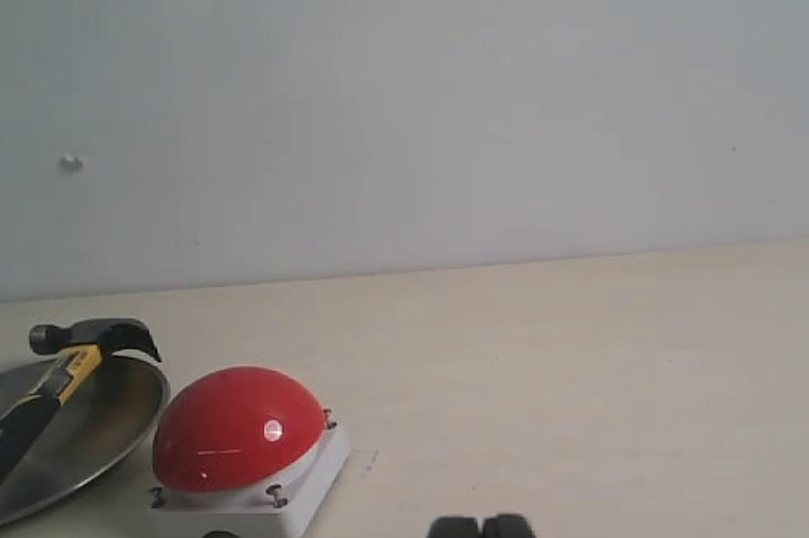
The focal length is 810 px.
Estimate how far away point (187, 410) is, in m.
0.421
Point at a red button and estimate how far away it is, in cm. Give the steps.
Position in the image: (246, 422)
Edges: (153, 449), (319, 404)
Size in the image = √((319 - 153)² + (449 - 404)²) = 172 px
Real size ≈ 8.8 cm
Depth = focal length · real size / size in the image = 810 · 8.8 / 172 = 41.4 cm
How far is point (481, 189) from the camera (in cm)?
67.6
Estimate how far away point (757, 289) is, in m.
0.601
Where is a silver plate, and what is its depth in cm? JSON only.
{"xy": [110, 414], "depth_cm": 56.0}
